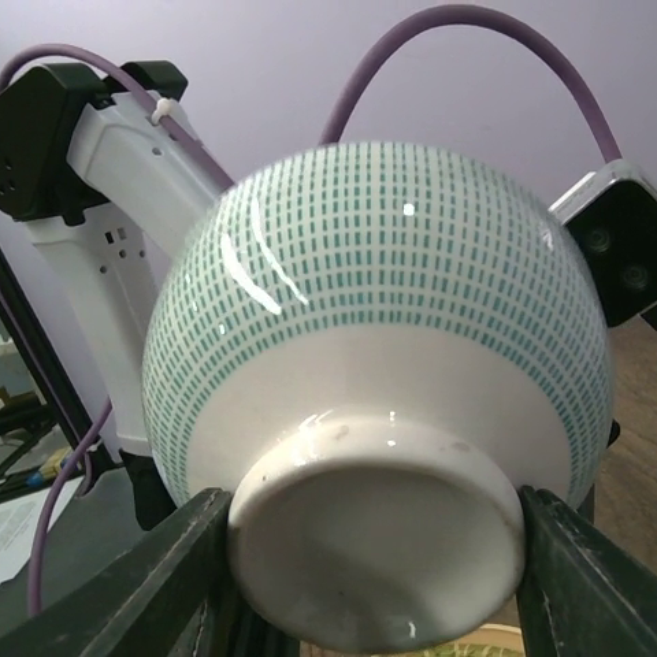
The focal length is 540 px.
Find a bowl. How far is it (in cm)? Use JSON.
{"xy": [378, 356], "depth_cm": 8.3}
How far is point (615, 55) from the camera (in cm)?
68.7
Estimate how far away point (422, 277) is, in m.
0.086
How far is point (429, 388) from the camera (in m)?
0.083
